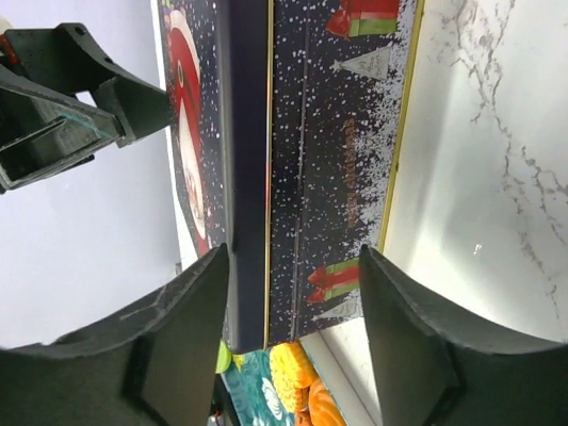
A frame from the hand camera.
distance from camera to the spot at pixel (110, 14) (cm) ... 66.1
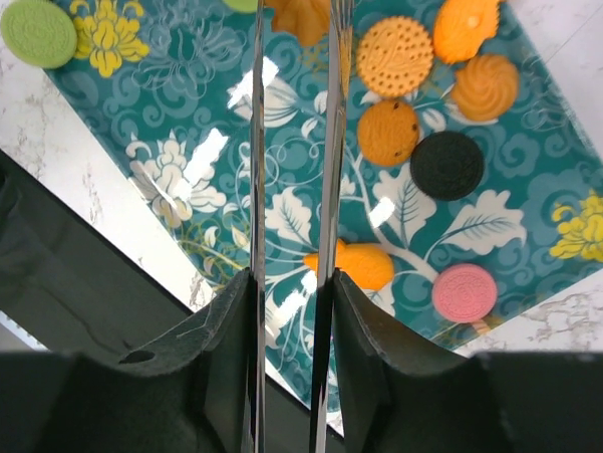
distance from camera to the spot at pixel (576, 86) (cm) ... 25.4
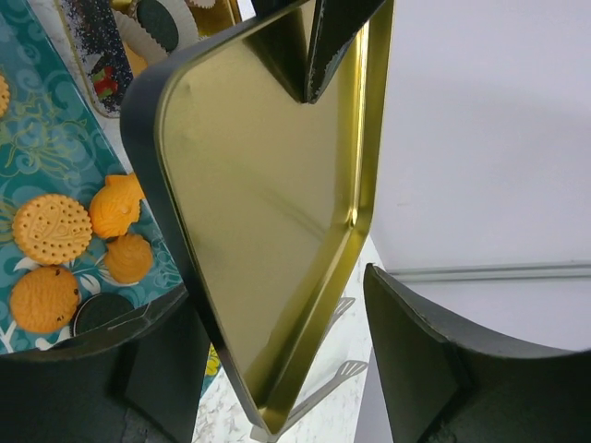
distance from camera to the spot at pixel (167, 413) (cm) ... 9.0
